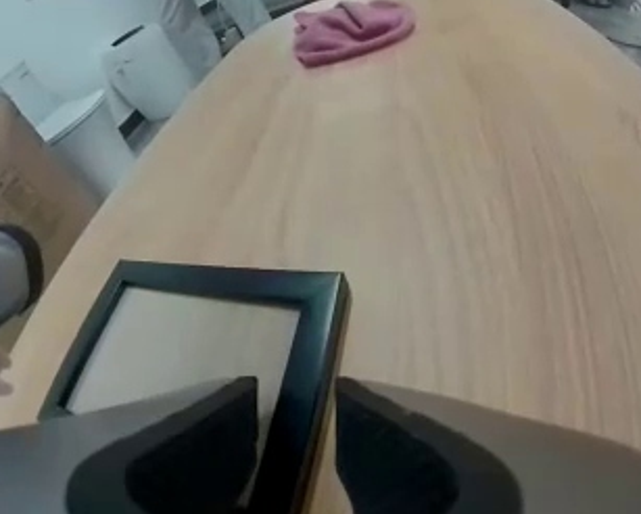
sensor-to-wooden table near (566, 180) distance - 140 mm
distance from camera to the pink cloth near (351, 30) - 297 mm
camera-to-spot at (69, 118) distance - 841 mm
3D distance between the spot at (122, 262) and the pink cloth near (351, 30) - 323 mm
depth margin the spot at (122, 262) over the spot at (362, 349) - 57 mm
